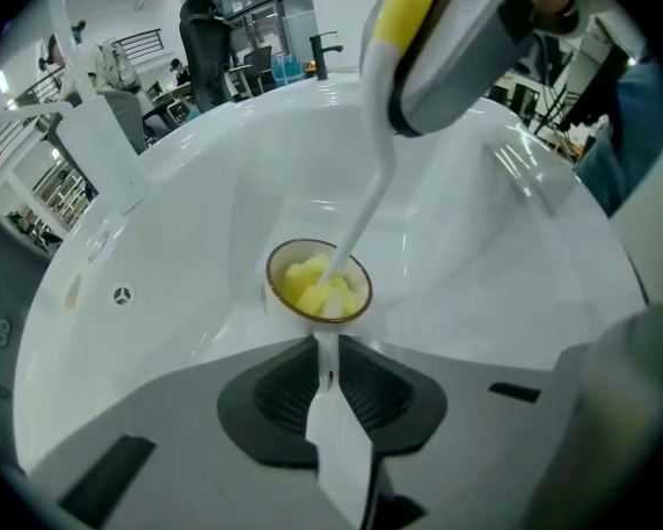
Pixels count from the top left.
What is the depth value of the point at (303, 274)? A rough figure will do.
Roughly 128 mm
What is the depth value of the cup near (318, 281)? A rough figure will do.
Roughly 126 mm
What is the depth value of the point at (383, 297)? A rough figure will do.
Roughly 206 mm
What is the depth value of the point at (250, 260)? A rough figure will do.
Roughly 239 mm
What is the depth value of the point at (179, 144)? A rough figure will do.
Roughly 159 mm
